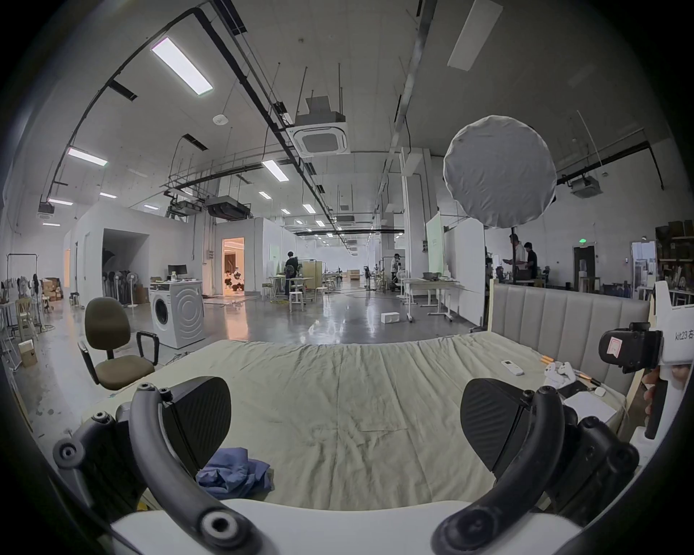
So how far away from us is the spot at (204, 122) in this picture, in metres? 3.695 metres
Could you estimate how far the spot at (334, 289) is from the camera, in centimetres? 733.2 centimetres
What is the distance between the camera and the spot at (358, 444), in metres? 0.435 metres
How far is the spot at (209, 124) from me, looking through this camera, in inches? 150.9 inches
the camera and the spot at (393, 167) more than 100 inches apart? yes
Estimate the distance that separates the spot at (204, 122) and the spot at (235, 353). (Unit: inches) 251.8 inches
